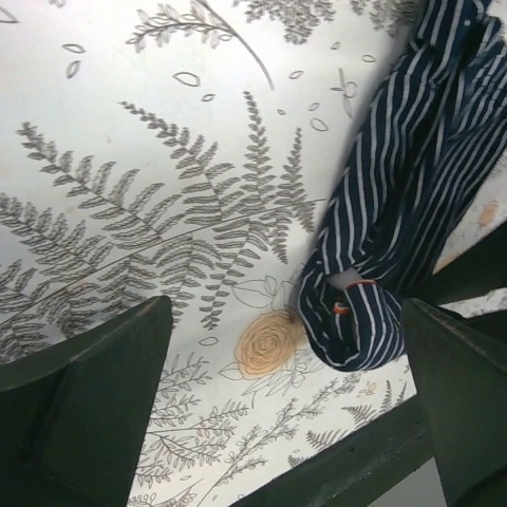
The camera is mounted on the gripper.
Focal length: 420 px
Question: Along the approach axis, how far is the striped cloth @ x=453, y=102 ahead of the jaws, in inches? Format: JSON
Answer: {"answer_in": 3.8}

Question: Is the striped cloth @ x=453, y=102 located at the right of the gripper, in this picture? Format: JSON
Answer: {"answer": true}

